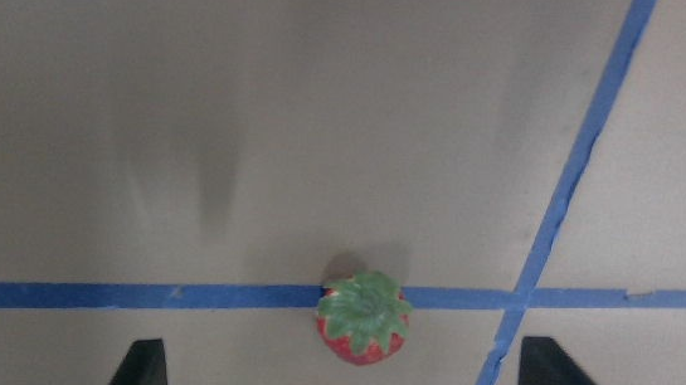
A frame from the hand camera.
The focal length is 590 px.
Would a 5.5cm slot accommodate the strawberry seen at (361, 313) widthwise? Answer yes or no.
yes
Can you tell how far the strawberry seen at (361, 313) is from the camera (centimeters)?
19cm
